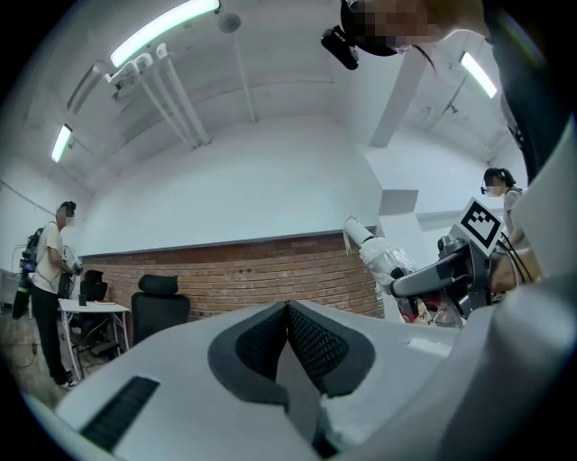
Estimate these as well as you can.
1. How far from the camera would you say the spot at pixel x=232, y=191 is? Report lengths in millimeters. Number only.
1220
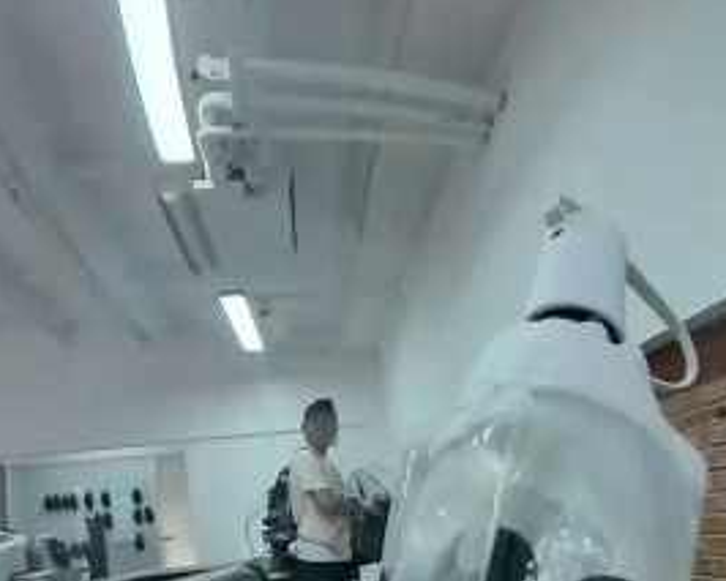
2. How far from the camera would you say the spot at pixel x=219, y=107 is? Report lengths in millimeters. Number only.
2012
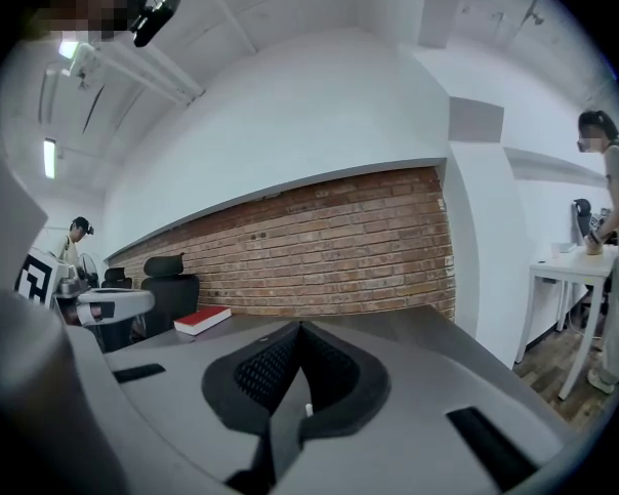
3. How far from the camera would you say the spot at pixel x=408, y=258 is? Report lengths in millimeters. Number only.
751
